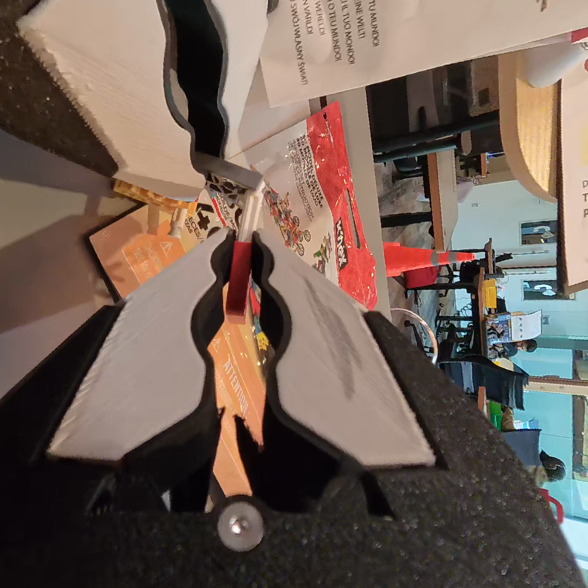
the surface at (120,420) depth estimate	67 mm
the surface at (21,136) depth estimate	62 mm
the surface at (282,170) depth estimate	306 mm
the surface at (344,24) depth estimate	107 mm
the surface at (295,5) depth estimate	105 mm
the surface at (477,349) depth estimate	3990 mm
